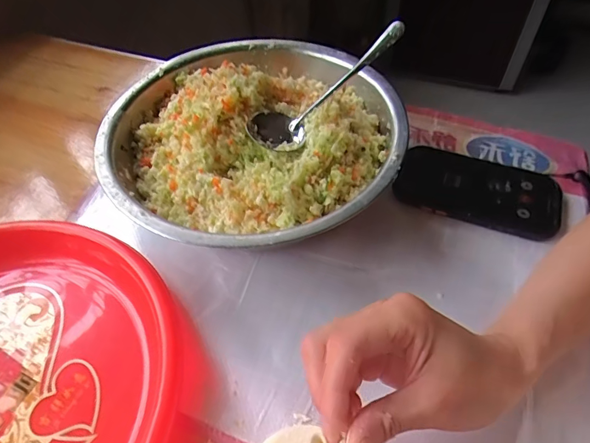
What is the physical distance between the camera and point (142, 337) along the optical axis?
0.323 metres

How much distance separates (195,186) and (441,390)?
0.801 ft

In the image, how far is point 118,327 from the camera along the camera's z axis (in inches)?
13.22

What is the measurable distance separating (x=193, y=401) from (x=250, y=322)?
0.072 m

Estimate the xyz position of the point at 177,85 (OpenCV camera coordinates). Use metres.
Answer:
(-0.128, -0.148, 0.458)

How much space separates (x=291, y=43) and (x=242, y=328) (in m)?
0.314

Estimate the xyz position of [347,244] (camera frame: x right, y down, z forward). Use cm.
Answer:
(4.8, 2.1, 38.3)

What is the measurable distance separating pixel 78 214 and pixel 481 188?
0.408 m

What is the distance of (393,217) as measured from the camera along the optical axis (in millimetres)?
405

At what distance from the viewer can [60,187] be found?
0.454 metres

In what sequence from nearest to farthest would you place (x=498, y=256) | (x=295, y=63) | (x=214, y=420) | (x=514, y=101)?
(x=214, y=420) < (x=498, y=256) < (x=295, y=63) < (x=514, y=101)

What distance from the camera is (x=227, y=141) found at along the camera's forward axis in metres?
0.373

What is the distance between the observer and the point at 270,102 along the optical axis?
1.308 feet

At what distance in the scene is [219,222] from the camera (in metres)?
0.344

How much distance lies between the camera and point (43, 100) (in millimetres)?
551

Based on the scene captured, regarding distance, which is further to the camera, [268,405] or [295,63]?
[295,63]

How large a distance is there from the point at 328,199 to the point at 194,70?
0.235m

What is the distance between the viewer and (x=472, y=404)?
218 mm

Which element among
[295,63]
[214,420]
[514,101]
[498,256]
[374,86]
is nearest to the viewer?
[214,420]

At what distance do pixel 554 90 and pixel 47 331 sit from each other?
234.1 centimetres

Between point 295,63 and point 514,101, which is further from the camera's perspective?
point 514,101

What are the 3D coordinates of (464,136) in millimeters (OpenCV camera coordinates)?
(192, -96, 475)

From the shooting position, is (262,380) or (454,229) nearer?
(262,380)
